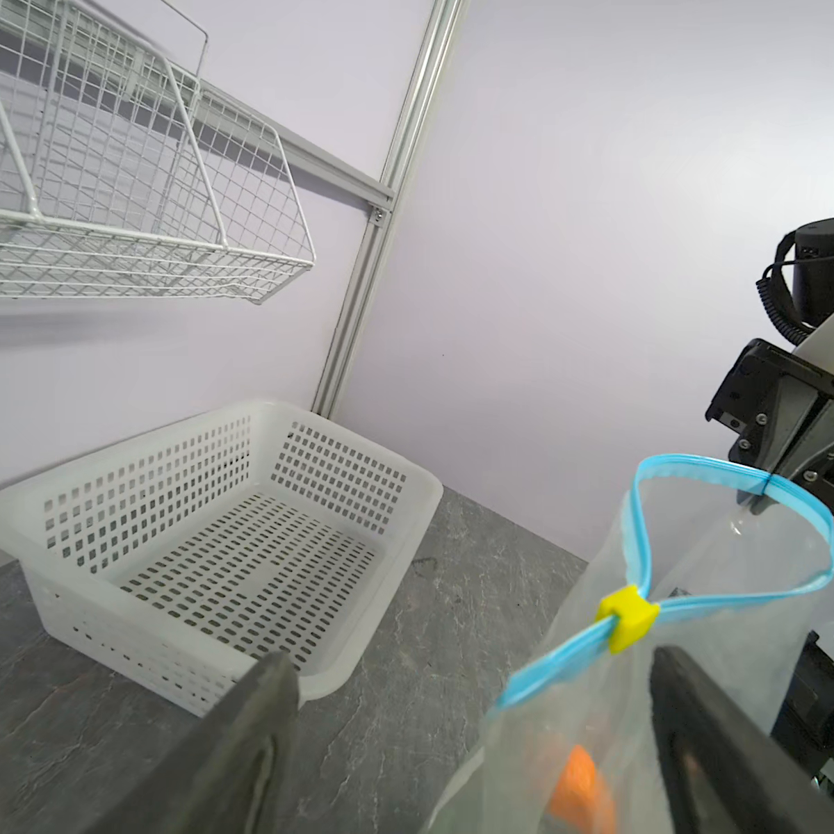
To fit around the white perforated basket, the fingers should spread 270mm.
